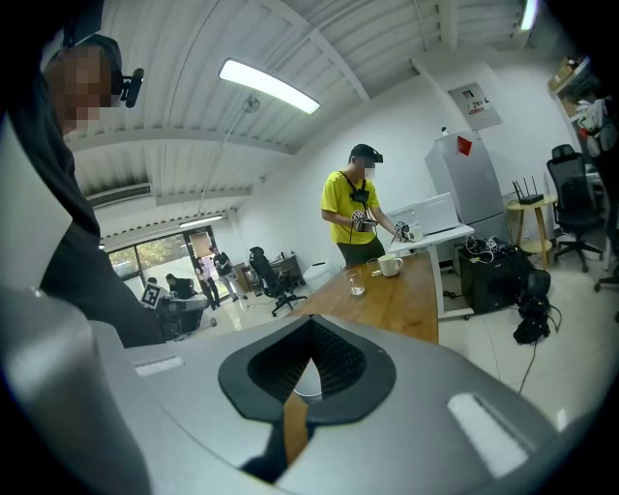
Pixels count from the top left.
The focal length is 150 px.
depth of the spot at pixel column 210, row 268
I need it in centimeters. 413.1
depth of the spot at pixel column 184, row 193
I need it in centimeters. 258.8
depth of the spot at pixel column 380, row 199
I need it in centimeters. 196.6
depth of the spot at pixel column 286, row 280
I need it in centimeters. 230.0
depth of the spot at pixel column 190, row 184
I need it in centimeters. 242.9
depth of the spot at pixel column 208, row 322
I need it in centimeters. 265.6
